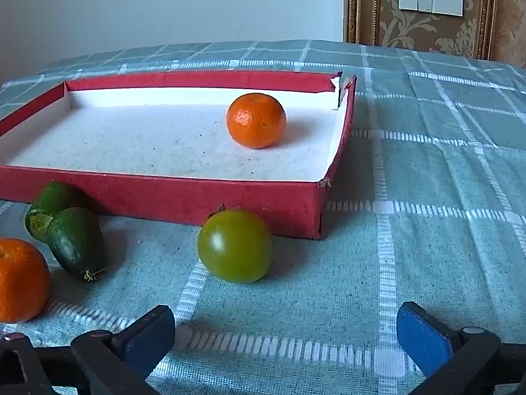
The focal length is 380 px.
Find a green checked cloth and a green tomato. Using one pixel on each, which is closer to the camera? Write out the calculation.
Green checked cloth: at (493, 195), depth ≈ 23.9 cm
Green tomato: at (234, 244), depth ≈ 16.7 cm
Comparison: 16.7 < 23.9
Answer: green tomato
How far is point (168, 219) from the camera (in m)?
0.215
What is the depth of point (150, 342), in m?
0.109
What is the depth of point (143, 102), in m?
0.373
